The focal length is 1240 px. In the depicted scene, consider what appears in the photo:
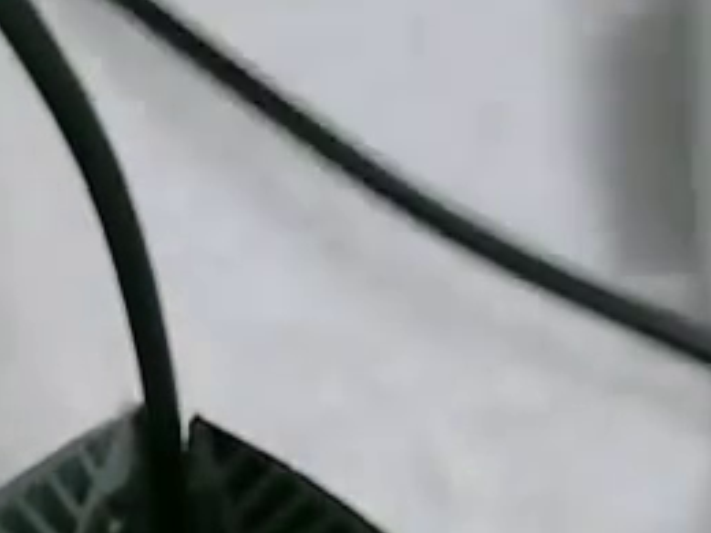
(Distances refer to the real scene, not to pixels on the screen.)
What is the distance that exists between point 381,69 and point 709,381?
0.205 ft

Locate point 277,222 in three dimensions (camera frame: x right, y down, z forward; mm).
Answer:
(-10, -6, 165)

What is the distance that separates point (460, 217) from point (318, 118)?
0.023m

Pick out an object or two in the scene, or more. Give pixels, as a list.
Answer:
- black cord (88, 151)

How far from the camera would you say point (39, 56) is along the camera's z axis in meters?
0.107

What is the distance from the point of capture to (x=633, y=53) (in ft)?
0.524

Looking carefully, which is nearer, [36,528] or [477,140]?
[36,528]

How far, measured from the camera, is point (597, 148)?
164 mm

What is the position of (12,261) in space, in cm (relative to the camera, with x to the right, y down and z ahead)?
(-4.7, -0.1, 16.6)

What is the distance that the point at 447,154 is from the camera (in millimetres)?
163

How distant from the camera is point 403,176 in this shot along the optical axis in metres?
0.164

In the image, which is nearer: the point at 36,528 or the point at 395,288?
the point at 36,528

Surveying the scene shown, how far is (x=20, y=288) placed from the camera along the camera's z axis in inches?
6.58

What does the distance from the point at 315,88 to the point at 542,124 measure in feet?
0.097

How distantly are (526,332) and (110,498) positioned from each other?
3.05 inches

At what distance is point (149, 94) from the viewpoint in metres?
0.158

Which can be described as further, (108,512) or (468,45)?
(468,45)

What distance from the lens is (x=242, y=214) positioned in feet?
0.539
